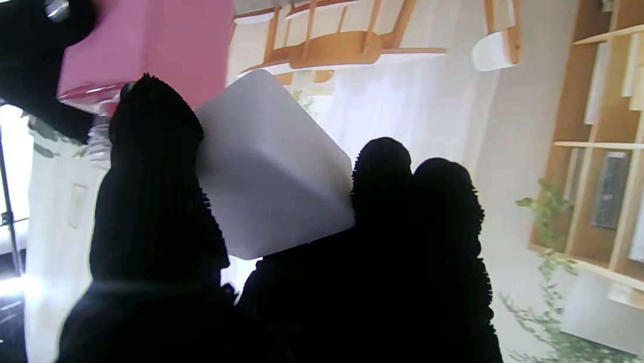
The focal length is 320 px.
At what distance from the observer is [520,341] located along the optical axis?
347 mm

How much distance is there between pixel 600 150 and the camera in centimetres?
32.9

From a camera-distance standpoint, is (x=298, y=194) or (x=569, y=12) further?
(x=569, y=12)

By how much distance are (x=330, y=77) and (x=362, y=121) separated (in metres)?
0.101

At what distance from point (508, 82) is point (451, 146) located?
9.3 cm

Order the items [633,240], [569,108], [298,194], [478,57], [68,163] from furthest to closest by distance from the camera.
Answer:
[68,163] → [478,57] → [569,108] → [633,240] → [298,194]

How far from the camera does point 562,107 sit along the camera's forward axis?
0.354 meters

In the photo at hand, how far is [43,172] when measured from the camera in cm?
97.5

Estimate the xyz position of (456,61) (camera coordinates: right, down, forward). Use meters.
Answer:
(0.170, -0.152, 0.424)

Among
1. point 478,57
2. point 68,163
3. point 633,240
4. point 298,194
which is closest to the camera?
point 298,194

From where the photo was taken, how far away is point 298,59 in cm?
56.9

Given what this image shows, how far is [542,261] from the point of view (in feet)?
1.115

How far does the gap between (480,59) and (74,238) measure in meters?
1.106

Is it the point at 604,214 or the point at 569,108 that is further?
the point at 569,108

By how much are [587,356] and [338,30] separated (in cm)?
52.7

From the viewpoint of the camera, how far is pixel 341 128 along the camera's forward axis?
49.4 centimetres

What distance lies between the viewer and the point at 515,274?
352 mm

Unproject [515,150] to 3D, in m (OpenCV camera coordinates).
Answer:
(0.215, -0.034, 0.370)

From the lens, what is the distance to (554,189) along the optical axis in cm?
34.3

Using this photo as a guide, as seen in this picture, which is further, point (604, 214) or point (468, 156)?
point (468, 156)

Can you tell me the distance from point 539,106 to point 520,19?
0.369 feet

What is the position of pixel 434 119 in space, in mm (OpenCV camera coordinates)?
(144, -79, 423)

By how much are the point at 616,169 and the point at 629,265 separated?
91mm
